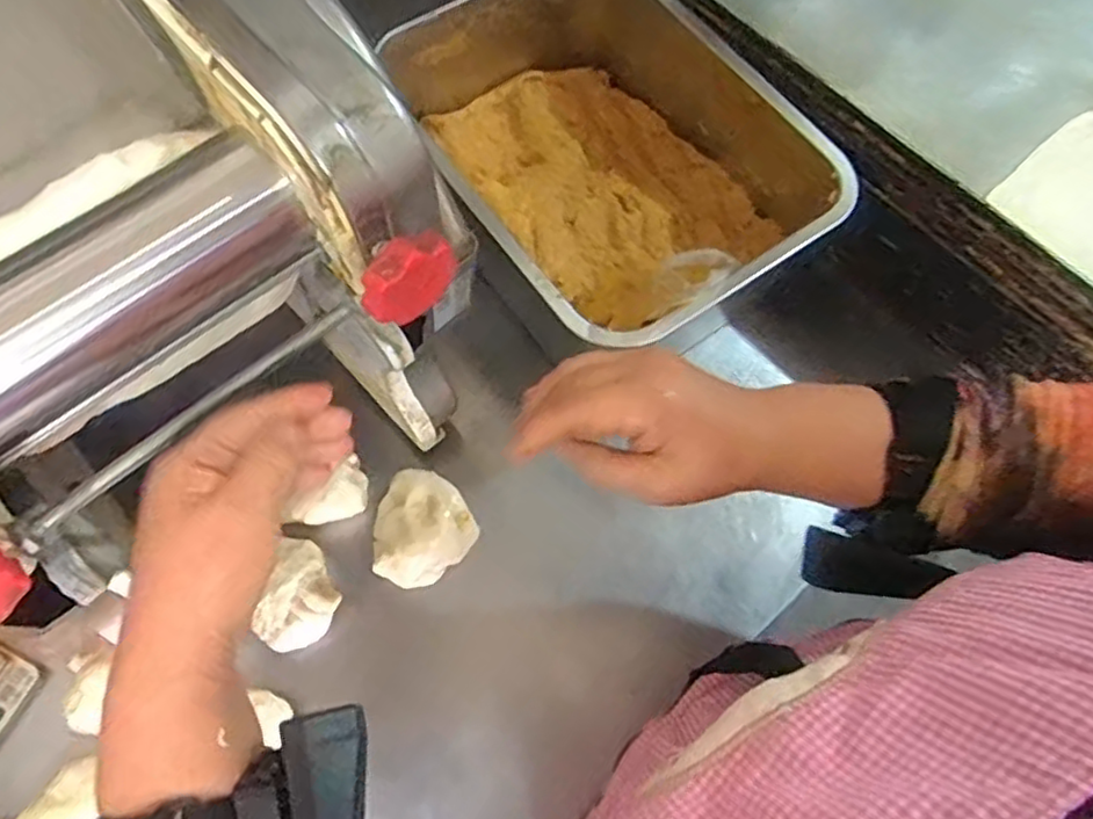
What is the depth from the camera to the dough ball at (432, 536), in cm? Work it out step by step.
Edges: (426, 469), (426, 587)
True size across the view ≈ 9.1 cm
Size in pixels = 587 − 469 = 118 px
Focal length ≈ 750 px
Distance = focal length × true size / size in pixels = 750 × 9.1 / 118 = 57.8 cm
